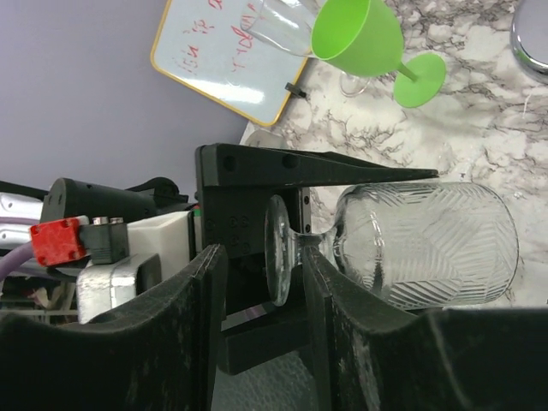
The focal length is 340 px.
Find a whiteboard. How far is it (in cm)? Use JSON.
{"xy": [202, 50], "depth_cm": 63.7}
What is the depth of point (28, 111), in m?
0.625
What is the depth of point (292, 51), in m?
0.466
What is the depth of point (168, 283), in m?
0.097
